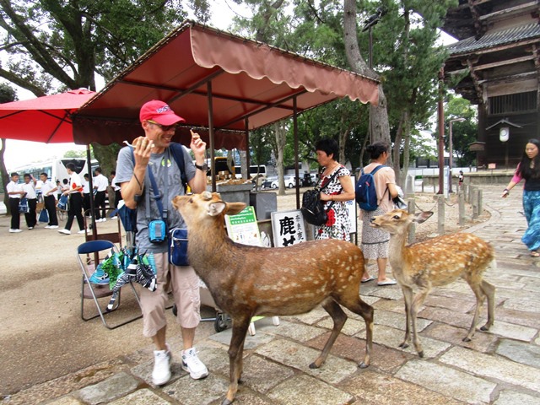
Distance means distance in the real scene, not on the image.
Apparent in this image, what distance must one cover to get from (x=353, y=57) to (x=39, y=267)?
787 centimetres

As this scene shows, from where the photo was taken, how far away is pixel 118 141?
229 inches

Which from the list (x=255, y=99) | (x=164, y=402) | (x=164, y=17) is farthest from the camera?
(x=164, y=17)

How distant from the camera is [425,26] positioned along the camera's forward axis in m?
9.72

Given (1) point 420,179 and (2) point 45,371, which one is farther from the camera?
(1) point 420,179

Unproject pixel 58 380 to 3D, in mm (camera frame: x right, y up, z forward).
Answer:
(-1750, -1478, 2936)

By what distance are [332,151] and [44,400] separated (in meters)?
3.48

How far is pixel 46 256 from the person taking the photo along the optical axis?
793 cm

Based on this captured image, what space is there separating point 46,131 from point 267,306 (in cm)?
656

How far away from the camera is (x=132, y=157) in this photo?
8.73 ft

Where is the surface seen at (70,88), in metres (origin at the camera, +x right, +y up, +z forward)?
(-7.85, 4.50, 13.95)

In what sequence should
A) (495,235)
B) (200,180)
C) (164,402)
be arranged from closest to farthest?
(164,402), (200,180), (495,235)

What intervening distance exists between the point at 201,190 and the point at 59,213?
17.8 metres

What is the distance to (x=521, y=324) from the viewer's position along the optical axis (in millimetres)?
3457

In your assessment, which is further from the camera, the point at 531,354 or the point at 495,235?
the point at 495,235

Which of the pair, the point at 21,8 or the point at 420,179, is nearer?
the point at 21,8

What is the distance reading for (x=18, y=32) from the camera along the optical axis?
43.0ft

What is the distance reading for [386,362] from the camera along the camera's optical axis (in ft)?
9.50

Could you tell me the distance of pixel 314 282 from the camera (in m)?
2.61

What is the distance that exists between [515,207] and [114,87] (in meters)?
13.0

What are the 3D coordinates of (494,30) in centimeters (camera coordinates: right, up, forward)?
(1222, 933, 1927)

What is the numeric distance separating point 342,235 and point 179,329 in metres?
2.11

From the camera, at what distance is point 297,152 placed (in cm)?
545
